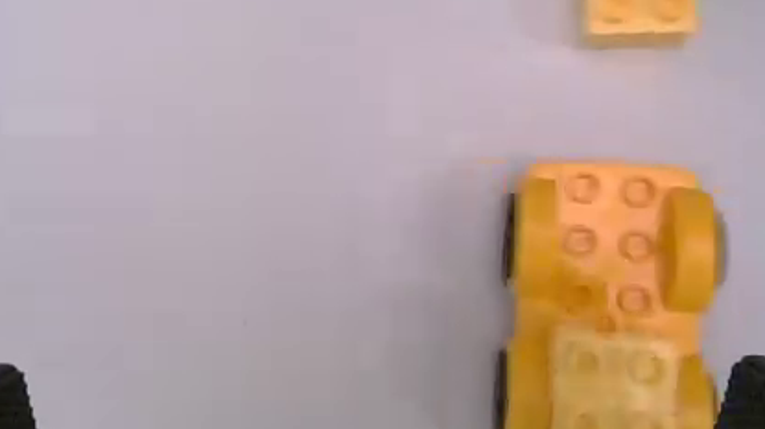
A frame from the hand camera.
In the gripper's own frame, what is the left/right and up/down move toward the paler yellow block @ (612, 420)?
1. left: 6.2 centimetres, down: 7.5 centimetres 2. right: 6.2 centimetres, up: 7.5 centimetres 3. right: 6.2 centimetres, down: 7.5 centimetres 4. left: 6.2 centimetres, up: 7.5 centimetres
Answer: 3.
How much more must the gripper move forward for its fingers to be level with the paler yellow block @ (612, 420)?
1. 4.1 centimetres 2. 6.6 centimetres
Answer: 2.
